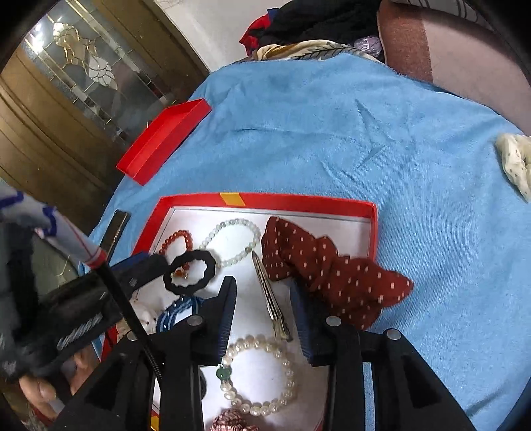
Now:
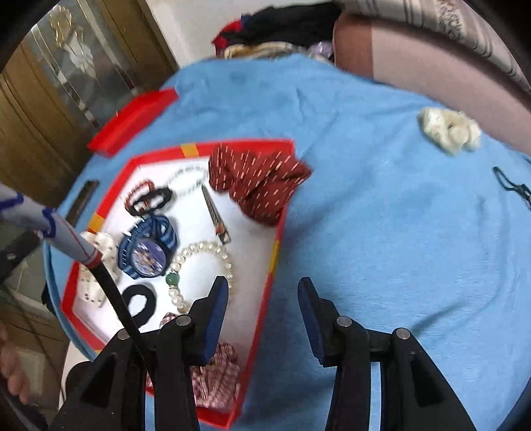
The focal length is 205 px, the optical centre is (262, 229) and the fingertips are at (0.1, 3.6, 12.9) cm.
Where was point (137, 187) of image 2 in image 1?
[173, 237]
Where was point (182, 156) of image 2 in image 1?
[223, 204]
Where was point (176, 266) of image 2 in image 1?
[227, 361]
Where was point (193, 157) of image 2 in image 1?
[237, 208]
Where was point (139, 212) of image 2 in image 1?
[178, 289]
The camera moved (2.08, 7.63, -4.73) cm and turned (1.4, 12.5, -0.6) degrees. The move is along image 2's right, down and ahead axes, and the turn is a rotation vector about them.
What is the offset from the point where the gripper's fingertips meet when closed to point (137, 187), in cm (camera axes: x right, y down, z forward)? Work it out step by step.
Match in image 1: (173, 237)
Lens distortion: too large to triangulate
Depth by eye ~ 25.8 cm
Right of the camera ~ -18.4 cm
Down from the camera ~ -6.1 cm
Offset = (right, down, depth) - fingertips = (-18.4, -6.1, 25.8) - (0.1, 3.6, 12.9) = (-18.5, -9.7, 12.9) cm
Would closing now pinch that exact spot? no
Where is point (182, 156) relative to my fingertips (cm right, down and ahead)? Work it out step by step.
Match in image 1: (223, 204)
Lens distortion: too large to triangulate
Depth by eye ~ 25.0 cm
Right of the camera ~ -10.9 cm
Down from the camera ~ -9.9 cm
Offset = (right, down, depth) - fingertips = (-10.9, -9.9, 25.0) - (0.1, 3.6, 12.9) = (-11.0, -13.5, 12.1) cm
Would closing now pinch that exact spot? no
